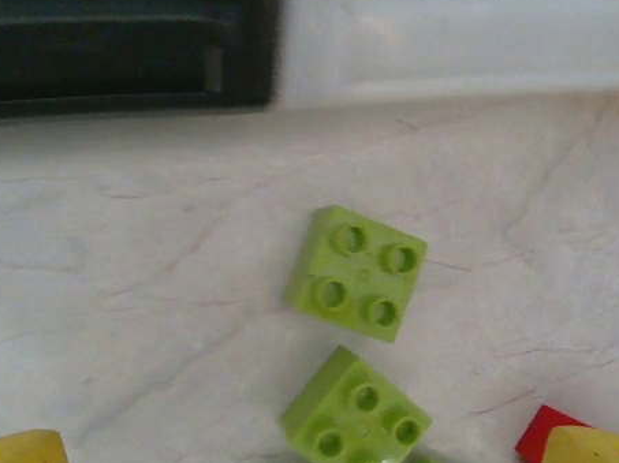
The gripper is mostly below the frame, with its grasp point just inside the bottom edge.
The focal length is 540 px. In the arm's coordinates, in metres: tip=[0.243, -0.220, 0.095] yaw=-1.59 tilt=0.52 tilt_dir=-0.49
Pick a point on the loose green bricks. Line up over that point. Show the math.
Loose green bricks: pixel (355, 273)
Spot straight below the gripper: (239, 370)
Offset right in the picture ~ 0.029 m
Offset up in the picture ~ 0.031 m
Picture right, in the arm's axes = (cos(yaw), sin(yaw)) = (cos(-1.59), sin(-1.59)) = (-0.019, -1.000)
Picture up, in the arm's axes = (-sin(yaw), cos(yaw)) = (1.000, -0.019)
Move = offset right * picture right + offset up * picture up = 0.029 * (-0.019, -1.000) + 0.031 * (1.000, -0.019) = (0.030, -0.030) m
Target = tip + move = (0.243, -0.220) + (0.030, -0.030) = (0.273, -0.250) m
Length of the move = sqrt(0.030**2 + (-0.030)**2) = 0.042 m
Lined up before moving (within 0.02 m)? 0.042 >= 0.02, so no
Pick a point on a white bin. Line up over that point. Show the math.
White bin: pixel (472, 40)
Spot straight below the gripper: (239, 370)
Offset right in the picture ~ 0.052 m
Offset up in the picture ~ 0.090 m
Picture right, in the arm's axes = (cos(yaw), sin(yaw)) = (cos(-1.59), sin(-1.59)) = (-0.019, -1.000)
Picture up, in the arm's axes = (-sin(yaw), cos(yaw)) = (1.000, -0.019)
Move = offset right * picture right + offset up * picture up = 0.052 * (-0.019, -1.000) + 0.090 * (1.000, -0.019) = (0.089, -0.054) m
Target = tip + move = (0.243, -0.220) + (0.089, -0.054) = (0.332, -0.274) m
Length of the move = sqrt(0.089**2 + (-0.054)**2) = 0.104 m
Lined up before moving (within 0.02 m)? 0.104 >= 0.02, so no
